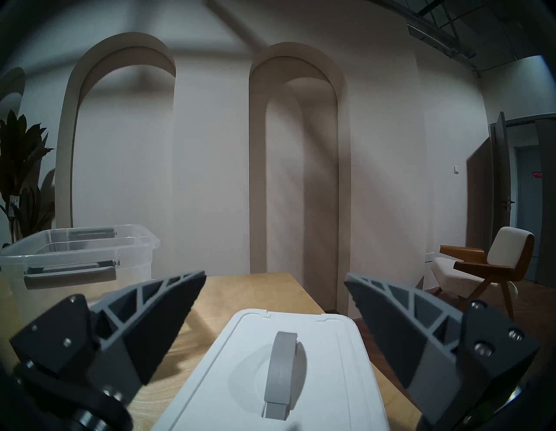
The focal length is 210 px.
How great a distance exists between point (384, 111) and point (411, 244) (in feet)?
3.90

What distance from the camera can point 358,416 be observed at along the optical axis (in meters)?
0.16

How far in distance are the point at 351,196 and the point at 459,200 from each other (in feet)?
5.65

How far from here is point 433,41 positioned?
2026mm

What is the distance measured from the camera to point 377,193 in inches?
65.77

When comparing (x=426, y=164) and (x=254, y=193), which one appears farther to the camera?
(x=426, y=164)

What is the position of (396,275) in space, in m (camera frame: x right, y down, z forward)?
(1.062, 0.532, 1.761)

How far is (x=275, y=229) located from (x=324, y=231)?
43.1 cm

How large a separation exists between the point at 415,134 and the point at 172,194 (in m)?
2.06

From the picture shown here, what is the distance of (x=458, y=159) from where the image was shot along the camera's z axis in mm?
2198

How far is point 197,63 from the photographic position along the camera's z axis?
129.4cm

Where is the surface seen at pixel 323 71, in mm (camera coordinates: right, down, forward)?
(414, -1225, 1690)

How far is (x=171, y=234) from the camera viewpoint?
1467mm

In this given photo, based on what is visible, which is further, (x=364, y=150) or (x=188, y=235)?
(x=364, y=150)

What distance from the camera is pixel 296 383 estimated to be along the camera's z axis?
0.22 m

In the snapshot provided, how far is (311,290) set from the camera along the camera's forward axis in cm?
178.0

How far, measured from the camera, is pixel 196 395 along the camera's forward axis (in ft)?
0.64

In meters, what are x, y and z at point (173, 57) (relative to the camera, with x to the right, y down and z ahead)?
(-0.683, -1.061, 1.251)

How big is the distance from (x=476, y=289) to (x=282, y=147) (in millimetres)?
1847

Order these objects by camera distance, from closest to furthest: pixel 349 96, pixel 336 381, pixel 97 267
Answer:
pixel 97 267, pixel 336 381, pixel 349 96

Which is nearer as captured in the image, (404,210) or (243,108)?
(243,108)

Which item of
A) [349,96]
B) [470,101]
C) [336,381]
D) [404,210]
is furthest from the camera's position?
[470,101]

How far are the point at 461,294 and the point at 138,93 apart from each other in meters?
2.85
